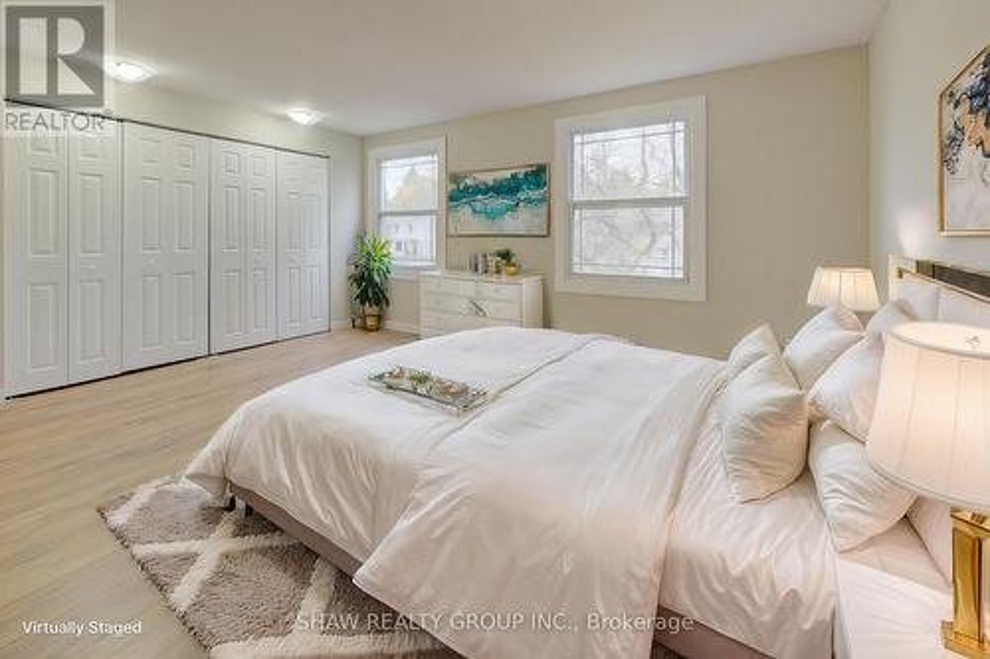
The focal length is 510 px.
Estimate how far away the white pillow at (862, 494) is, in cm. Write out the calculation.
Opposite edges: (811, 427), (904, 515)
Real size ≈ 28.5 cm
Apparent size = √((904 − 811)² + (515 − 427)²) = 128 px
Depth = focal length × real size / apparent size = 510 × 28.5 / 128 = 113.6 cm
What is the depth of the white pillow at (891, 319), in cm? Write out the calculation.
Opposite edges: (865, 329), (912, 307)
Real size ≈ 16.8 cm
Apparent size = √((912 − 865)² + (329 − 307)²) = 52 px
Depth = focal length × real size / apparent size = 510 × 16.8 / 52 = 164.8 cm
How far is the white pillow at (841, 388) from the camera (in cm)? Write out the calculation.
Opposite edges: (871, 335), (849, 435)
Real size ≈ 26.9 cm
Apparent size = √((871 − 849)² + (435 − 335)²) = 102 px
Depth = focal length × real size / apparent size = 510 × 26.9 / 102 = 134.5 cm
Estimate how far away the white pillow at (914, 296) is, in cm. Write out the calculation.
Opposite edges: (917, 277), (917, 319)
Real size ≈ 13.6 cm
Apparent size = 319 − 277 = 42 px
Depth = focal length × real size / apparent size = 510 × 13.6 / 42 = 165.1 cm
